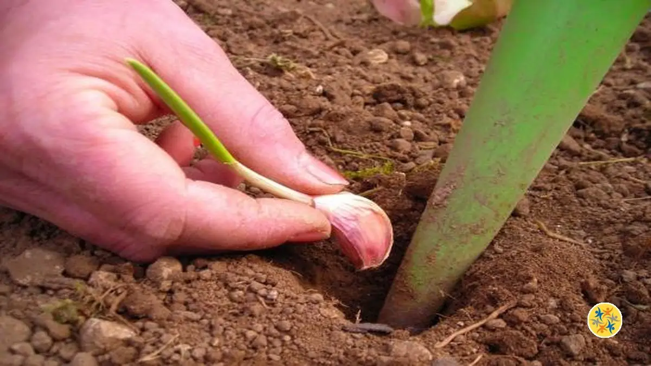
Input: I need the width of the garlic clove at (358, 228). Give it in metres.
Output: 0.020 metres
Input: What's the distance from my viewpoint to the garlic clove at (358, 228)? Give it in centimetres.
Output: 44.3 centimetres
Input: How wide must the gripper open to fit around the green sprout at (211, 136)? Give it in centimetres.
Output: 0.5 centimetres
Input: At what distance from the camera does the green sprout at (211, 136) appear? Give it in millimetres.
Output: 398 millimetres
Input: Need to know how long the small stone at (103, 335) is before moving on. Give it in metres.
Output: 0.018 metres
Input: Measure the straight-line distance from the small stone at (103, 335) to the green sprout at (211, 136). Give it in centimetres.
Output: 7.2 centimetres
